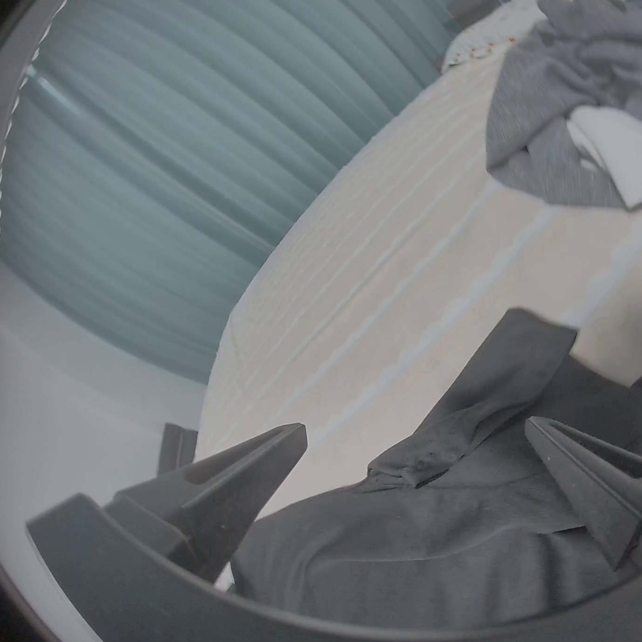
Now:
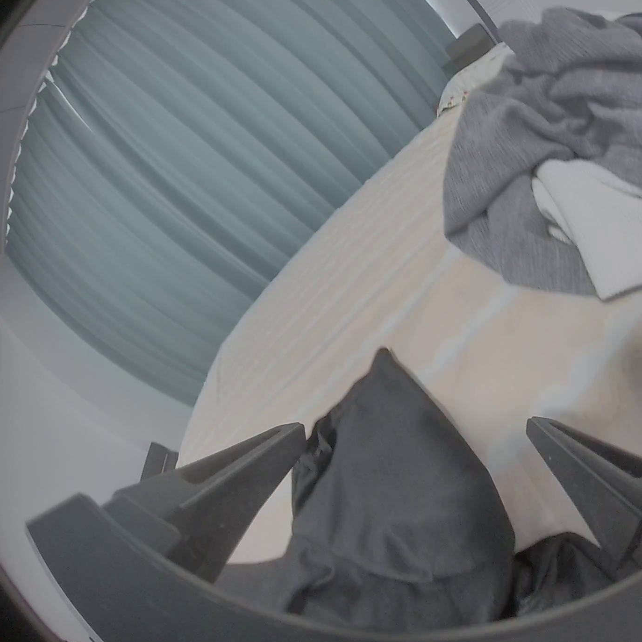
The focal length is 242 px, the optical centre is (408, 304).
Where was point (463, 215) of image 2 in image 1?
[506, 149]
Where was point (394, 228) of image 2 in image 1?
[421, 173]
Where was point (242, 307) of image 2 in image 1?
[249, 274]
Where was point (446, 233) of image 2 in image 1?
[487, 167]
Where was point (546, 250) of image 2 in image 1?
[583, 173]
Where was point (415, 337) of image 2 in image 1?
[469, 254]
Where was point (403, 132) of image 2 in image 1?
[404, 90]
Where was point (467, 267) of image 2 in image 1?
[509, 196]
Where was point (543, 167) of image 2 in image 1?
[576, 112]
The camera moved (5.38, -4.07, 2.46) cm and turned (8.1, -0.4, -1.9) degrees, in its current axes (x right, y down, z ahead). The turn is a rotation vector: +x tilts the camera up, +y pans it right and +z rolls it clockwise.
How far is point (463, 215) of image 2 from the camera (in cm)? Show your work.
In image 1: (506, 149)
Lens distortion: too large to triangulate
Depth by eye ≈ 18.9 cm
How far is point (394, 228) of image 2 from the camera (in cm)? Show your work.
In image 1: (421, 173)
Lens distortion: too large to triangulate
Depth by eye ≈ 37.8 cm
